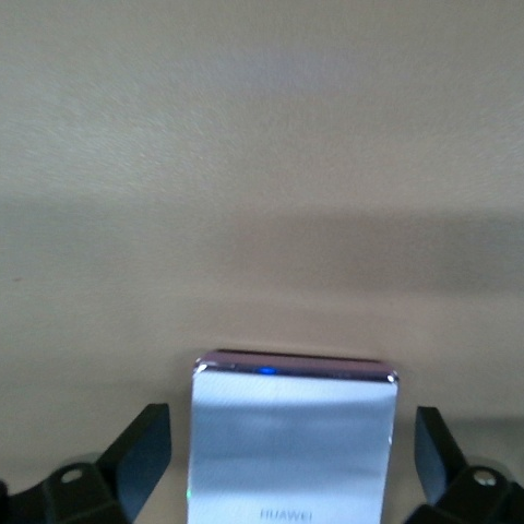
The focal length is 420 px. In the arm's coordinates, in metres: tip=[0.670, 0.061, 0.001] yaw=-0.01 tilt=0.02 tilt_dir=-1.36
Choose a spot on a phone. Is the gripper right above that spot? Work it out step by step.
Phone: pixel (293, 437)
Spot straight below the gripper: (297, 417)
Error right in the image: about -0.001 m
Error up in the image: about -0.003 m
Image right, in the arm's axes = (cos(yaw), sin(yaw)) = (cos(-0.01), sin(-0.01)) = (1.000, -0.010)
Image up, in the arm's axes = (-sin(yaw), cos(yaw)) = (0.010, 1.000)
Move = error right * image right + error up * image up = -0.001 * (1.000, -0.010) + (-0.003) * (0.010, 1.000) = (-0.001, -0.003) m
Target = tip + move = (0.670, 0.061) + (-0.001, -0.003) = (0.669, 0.058) m
Distance to move = sqrt((-0.001)^2 + (-0.003)^2) = 0.003 m
Lined up (within 0.02 m)? 0.003 < 0.02, so yes
